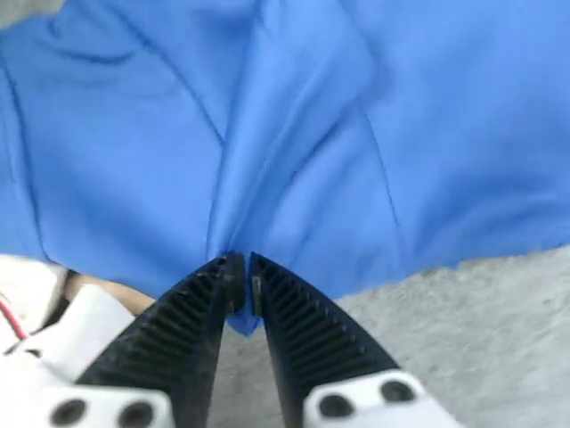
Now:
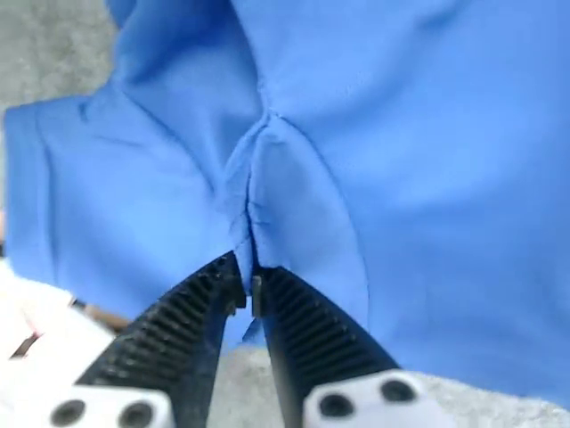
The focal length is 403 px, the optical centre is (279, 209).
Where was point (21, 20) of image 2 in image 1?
out of view
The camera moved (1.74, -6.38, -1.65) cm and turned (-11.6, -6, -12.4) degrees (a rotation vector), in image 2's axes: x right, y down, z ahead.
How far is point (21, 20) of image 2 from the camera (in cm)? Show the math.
Match in image 1: out of view, so can't triangulate
Depth ~ 14.1 cm
